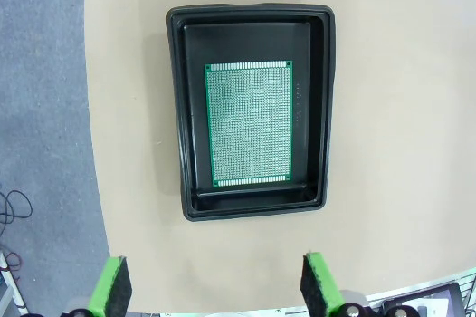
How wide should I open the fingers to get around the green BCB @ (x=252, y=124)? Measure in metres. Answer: 0.079
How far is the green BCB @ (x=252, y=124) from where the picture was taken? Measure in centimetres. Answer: 30.1
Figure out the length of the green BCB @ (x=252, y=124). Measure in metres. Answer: 0.118
